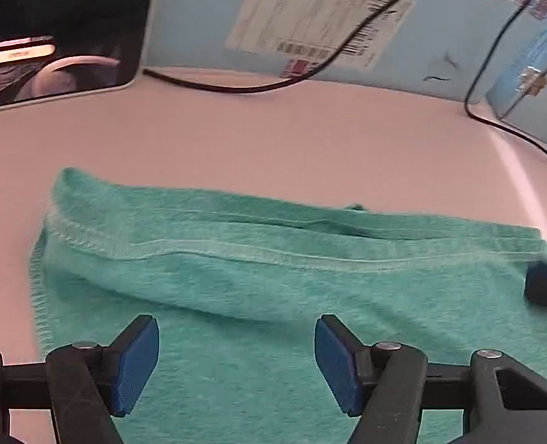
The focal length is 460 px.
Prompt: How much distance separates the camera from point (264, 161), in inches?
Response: 10.9 inches

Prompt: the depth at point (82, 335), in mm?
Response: 174 millimetres

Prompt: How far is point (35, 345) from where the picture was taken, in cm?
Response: 16.8 centimetres

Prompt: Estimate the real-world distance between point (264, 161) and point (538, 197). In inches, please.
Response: 12.1 inches

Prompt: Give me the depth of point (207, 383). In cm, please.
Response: 18.1 centimetres

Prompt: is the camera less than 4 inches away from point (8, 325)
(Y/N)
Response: N

